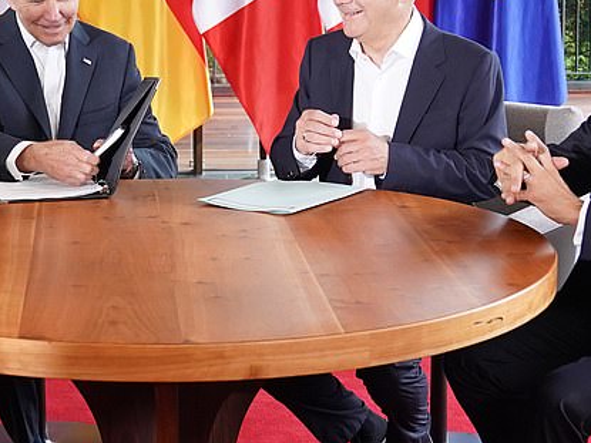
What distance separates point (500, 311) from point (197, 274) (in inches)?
18.6

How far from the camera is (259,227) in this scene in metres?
2.55

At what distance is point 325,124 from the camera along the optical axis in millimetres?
2918

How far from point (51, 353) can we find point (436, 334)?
525 mm

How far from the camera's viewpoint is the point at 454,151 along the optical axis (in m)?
3.13

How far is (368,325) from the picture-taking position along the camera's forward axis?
1817 millimetres

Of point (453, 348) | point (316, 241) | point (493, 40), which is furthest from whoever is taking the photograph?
point (493, 40)

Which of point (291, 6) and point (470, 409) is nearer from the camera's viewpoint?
point (470, 409)

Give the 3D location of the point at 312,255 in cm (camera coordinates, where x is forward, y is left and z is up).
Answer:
(227, -3, -6)

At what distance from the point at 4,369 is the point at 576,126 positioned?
2066 mm

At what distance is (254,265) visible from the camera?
2.19m

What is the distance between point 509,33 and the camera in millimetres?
5286

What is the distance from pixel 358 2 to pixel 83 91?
723 mm

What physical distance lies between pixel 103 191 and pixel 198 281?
888 mm

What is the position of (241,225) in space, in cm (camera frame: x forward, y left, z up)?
(257, 10, -1)

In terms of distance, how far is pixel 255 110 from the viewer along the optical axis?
5490mm

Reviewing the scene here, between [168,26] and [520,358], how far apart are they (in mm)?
3166

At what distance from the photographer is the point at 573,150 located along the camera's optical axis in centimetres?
300

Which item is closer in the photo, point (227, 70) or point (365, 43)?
point (365, 43)

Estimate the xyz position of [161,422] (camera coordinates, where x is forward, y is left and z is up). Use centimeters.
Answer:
(228, 23, -34)

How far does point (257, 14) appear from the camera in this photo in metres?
5.44

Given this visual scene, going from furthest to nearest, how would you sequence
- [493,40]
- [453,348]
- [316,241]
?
1. [493,40]
2. [316,241]
3. [453,348]

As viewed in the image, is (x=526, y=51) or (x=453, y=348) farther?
(x=526, y=51)
